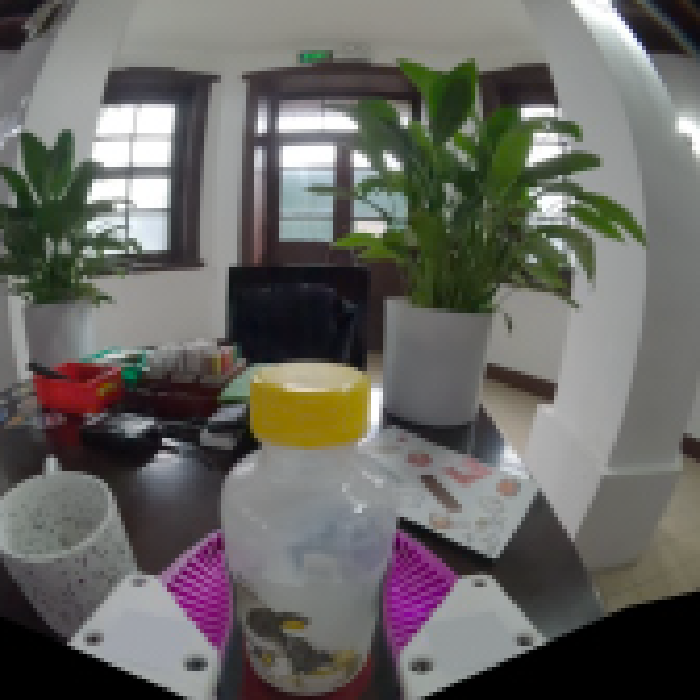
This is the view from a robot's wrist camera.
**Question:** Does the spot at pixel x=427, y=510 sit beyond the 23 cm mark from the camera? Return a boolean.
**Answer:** True

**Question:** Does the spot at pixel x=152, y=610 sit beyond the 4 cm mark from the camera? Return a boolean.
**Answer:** True

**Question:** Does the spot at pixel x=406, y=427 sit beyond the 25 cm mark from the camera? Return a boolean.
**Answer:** True

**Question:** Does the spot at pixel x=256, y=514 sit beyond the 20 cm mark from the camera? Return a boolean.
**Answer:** False

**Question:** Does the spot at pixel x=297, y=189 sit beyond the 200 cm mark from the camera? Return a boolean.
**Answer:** True

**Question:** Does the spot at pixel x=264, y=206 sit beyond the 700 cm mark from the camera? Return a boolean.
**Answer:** False

